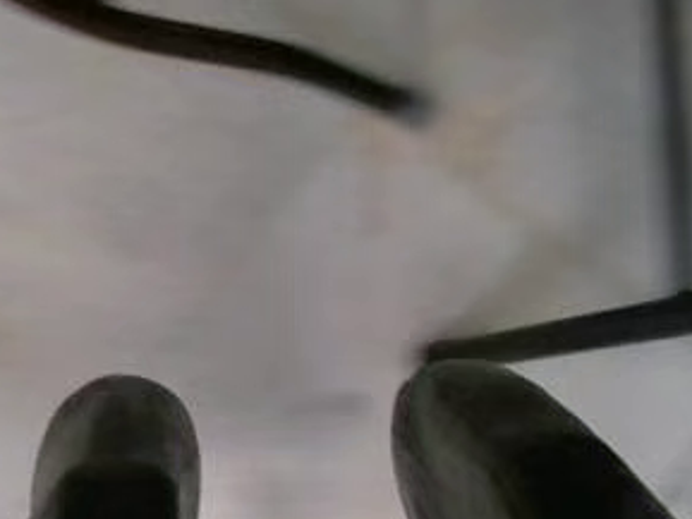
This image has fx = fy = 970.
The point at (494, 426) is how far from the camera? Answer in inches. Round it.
It's roughly 3 in from the lens.
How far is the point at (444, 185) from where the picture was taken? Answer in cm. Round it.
I'd estimate 68 cm.
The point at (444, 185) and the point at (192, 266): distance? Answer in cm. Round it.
About 18 cm.
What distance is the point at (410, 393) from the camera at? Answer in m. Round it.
About 0.10 m.
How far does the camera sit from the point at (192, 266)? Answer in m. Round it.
Somewhere near 0.65 m.
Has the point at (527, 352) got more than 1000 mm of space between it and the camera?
no
